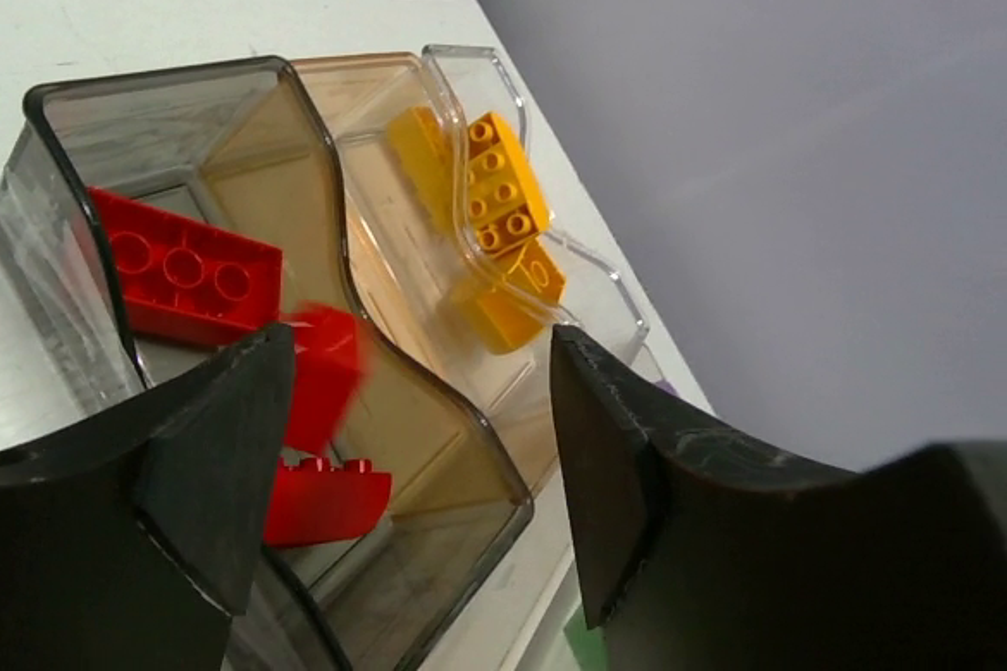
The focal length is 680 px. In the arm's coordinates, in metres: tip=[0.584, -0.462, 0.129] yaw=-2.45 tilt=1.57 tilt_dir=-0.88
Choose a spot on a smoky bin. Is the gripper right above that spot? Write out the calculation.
Smoky bin: at (164, 86)
Spot straight below the gripper: (190, 466)
Offset right in the picture ~ -0.061 m
Offset up in the picture ~ 0.064 m
Picture right, in the arm's axes = (cos(yaw), sin(yaw)) = (cos(-2.45), sin(-2.45)) = (-0.770, -0.638)
Picture up, in the arm's axes = (-sin(yaw), cos(yaw)) = (0.638, -0.770)
Move = offset right * picture right + offset up * picture up = -0.061 * (-0.770, -0.638) + 0.064 * (0.638, -0.770) = (0.088, -0.010) m
Goal = tip + move = (0.584, -0.462) + (0.088, -0.010) = (0.672, -0.472) m
Length of the move = sqrt(0.088**2 + (-0.010)**2) = 0.089 m
Lined up (within 0.02 m)? 0.089 >= 0.02, so no
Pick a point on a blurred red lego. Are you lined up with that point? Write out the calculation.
Blurred red lego: at (319, 372)
Spot straight below the gripper: (190, 466)
Offset right in the picture ~ 0.009 m
Offset up in the picture ~ 0.015 m
Picture right, in the arm's axes = (cos(yaw), sin(yaw)) = (cos(-2.45), sin(-2.45)) = (-0.770, -0.638)
Picture up, in the arm's axes = (-sin(yaw), cos(yaw)) = (0.638, -0.770)
Move = offset right * picture right + offset up * picture up = 0.009 * (-0.770, -0.638) + 0.015 * (0.638, -0.770) = (0.003, -0.017) m
Goal = tip + move = (0.584, -0.462) + (0.003, -0.017) = (0.587, -0.479) m
Length of the move = sqrt(0.003**2 + (-0.017)**2) = 0.017 m
Lined up (within 0.02 m)? 0.017 < 0.02, so yes
